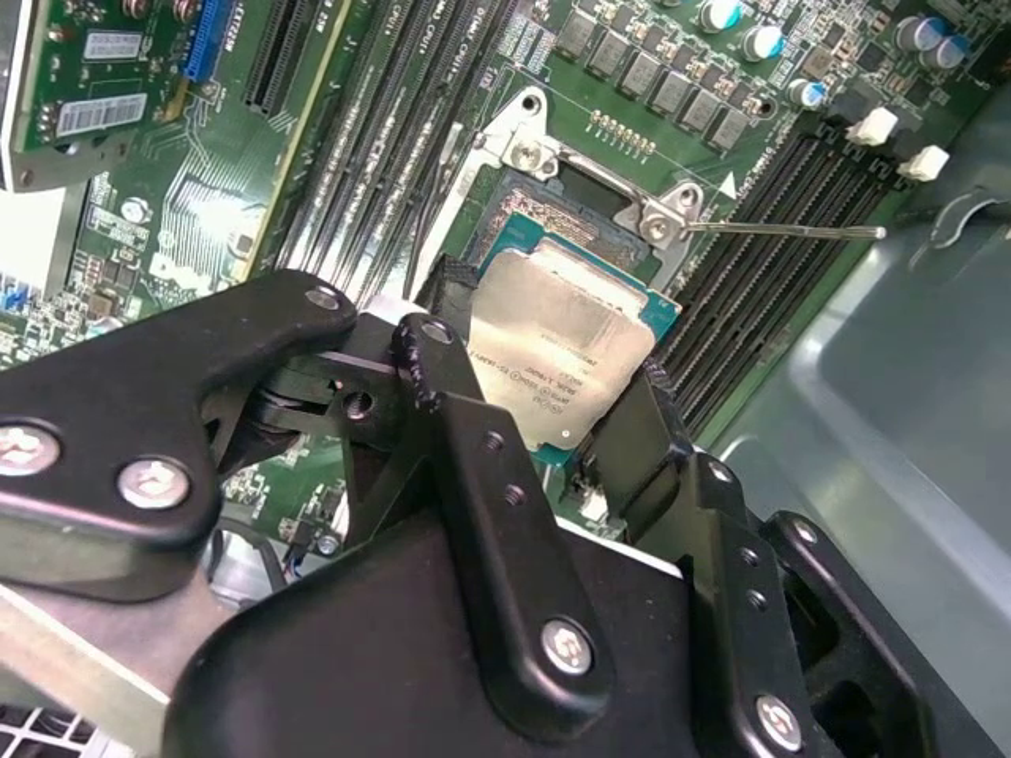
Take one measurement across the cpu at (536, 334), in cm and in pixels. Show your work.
Actual span ≈ 4.3 cm
Edge pixels: (472, 294), (623, 389)
Span in the image = √((623 - 472)² + (389 - 294)²) = 178 px
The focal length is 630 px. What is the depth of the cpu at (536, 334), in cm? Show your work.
Depth = focal length · actual span / span in the image = 630 · 4.3 / 178 = 15.2 cm
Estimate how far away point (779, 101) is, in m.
0.185
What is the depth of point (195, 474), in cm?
6.4
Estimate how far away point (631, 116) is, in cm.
18.6
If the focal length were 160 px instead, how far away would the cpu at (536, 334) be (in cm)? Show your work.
Depth = focal length · actual span / span in the image = 160 · 4.3 / 178 = 3.9 cm
